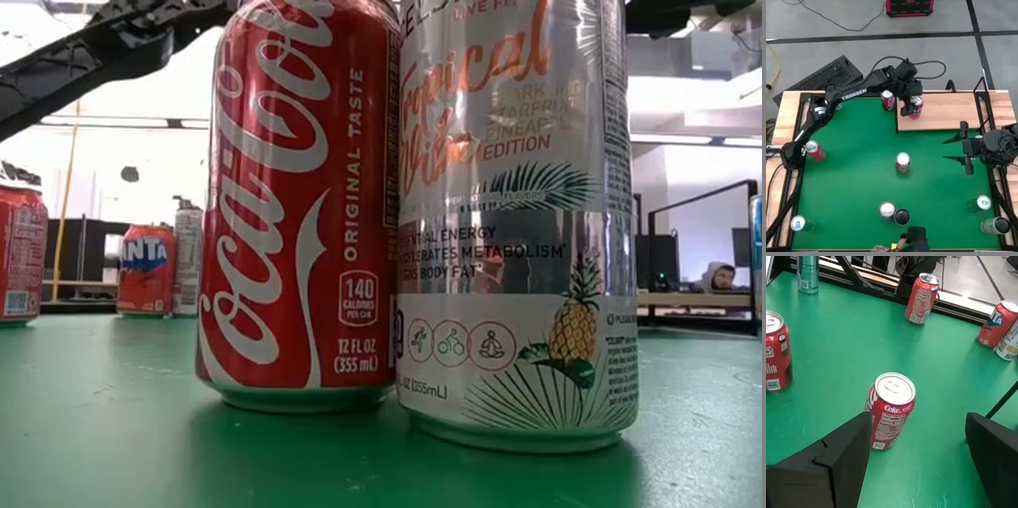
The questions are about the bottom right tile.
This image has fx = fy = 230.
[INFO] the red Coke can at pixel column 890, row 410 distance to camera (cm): 28.4
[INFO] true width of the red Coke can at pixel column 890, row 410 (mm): 57
